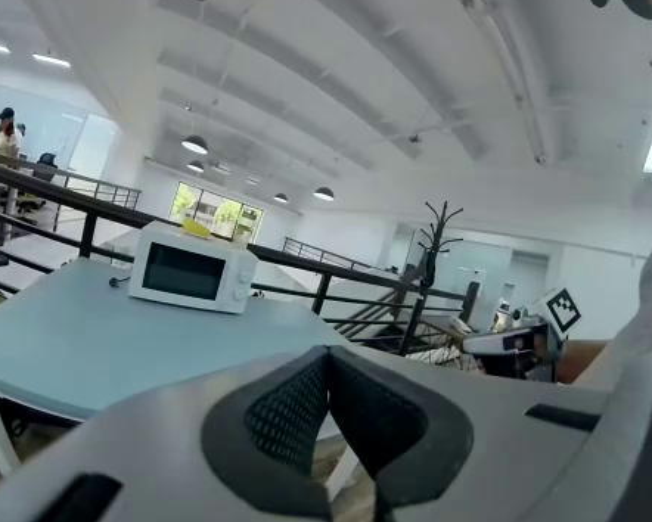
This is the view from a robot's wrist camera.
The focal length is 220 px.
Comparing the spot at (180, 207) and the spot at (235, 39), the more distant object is the spot at (180, 207).
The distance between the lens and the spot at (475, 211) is 3.7 m.
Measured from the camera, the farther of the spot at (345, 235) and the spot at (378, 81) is the spot at (345, 235).
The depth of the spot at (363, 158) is 5.5 m.
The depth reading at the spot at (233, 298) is 0.8 m.
